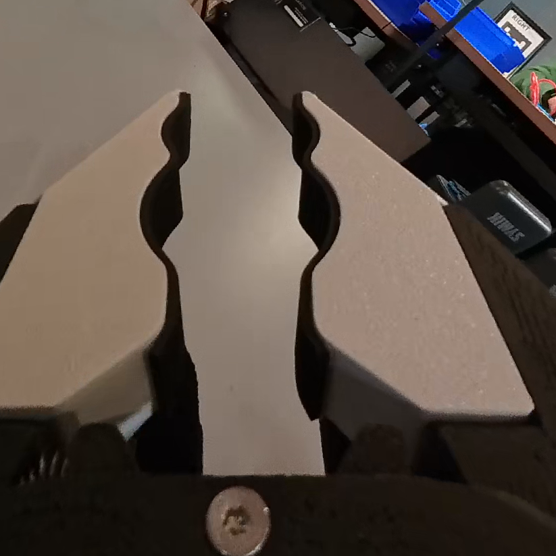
Give me the depth of point <425, 171>. Answer in cm. Round it.

The depth is 198 cm.

From the camera, how far is point <381, 374> (cm)? Round it.

It's 7 cm away.

So how far is point <381, 374> from point <478, 144> (cm)? Round it.

approx 189 cm

